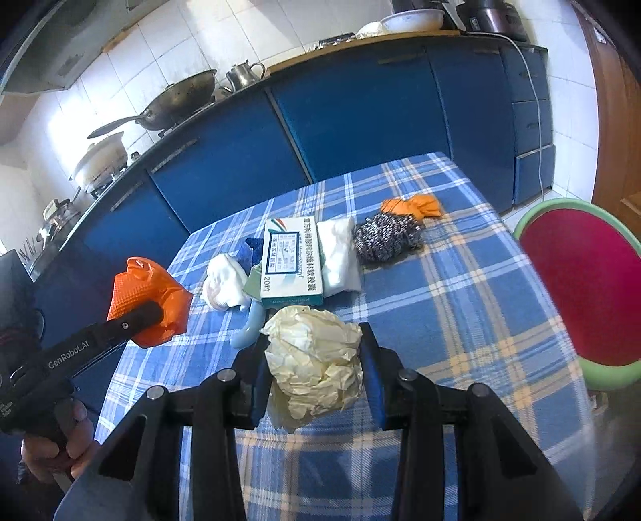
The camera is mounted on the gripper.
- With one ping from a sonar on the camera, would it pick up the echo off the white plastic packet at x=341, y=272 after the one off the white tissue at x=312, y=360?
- yes
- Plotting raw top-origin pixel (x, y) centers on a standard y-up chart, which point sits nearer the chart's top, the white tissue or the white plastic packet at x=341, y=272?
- the white tissue
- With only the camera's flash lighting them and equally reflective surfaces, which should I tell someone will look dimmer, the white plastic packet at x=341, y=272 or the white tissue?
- the white plastic packet
